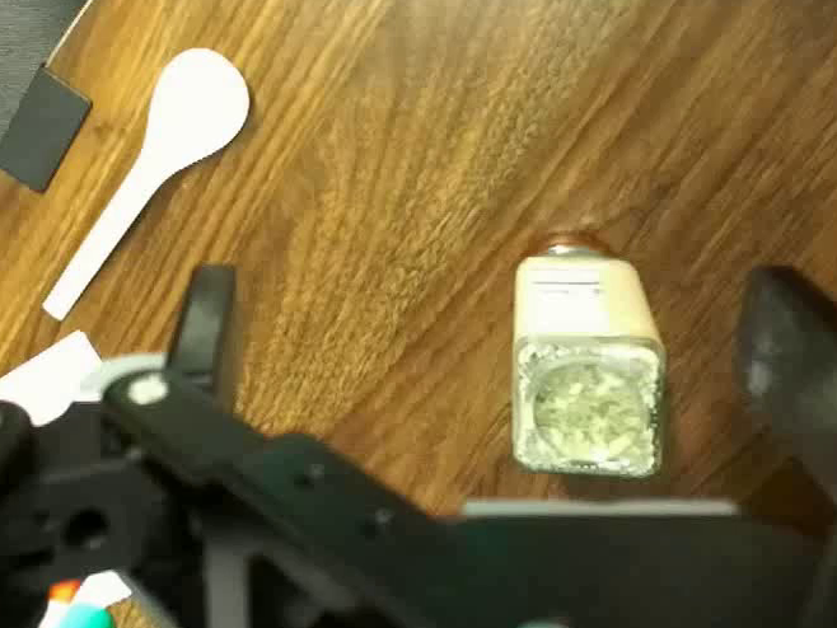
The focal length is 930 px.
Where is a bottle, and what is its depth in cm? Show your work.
Location: (589, 354)
Endpoints: (513, 356), (663, 356)
Apparent size = 663 - 513 = 150 px
True size: about 4.1 cm
Depth = focal length * true size / apparent size = 930 * 4.1 / 150 = 25.4 cm
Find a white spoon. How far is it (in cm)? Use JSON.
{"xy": [199, 95], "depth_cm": 37.0}
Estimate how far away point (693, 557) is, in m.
0.090
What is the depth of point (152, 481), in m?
0.107
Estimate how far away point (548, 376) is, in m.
0.270
